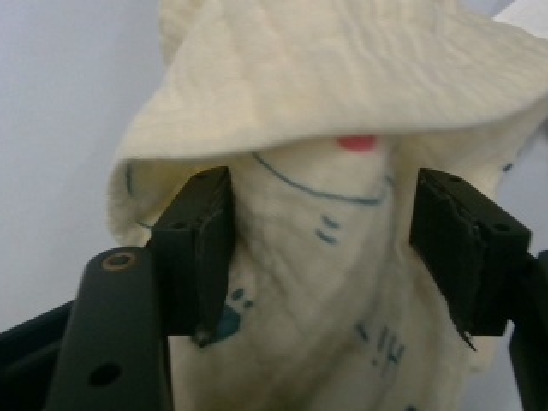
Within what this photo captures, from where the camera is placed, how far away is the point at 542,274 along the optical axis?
64 mm

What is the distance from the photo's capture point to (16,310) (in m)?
0.132

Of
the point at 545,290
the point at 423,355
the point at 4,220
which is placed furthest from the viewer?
the point at 4,220

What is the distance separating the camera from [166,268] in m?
0.074

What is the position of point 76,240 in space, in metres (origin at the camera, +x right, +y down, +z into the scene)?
(-0.069, 0.012, 0.134)

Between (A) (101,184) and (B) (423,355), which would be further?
(A) (101,184)

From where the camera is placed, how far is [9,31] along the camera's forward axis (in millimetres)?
146

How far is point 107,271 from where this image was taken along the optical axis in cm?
7.1

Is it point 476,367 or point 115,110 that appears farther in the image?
point 115,110

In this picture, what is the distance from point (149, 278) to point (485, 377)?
4.15 inches

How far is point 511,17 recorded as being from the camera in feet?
0.446

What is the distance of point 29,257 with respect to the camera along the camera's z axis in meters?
0.134

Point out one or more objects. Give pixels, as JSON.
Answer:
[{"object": "cloth", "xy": [348, 77]}]

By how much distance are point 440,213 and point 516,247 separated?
0.76 inches

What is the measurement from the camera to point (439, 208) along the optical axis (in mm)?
85

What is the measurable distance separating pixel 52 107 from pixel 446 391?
0.161 meters

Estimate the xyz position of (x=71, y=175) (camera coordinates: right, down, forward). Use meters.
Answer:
(-0.072, -0.011, 0.137)
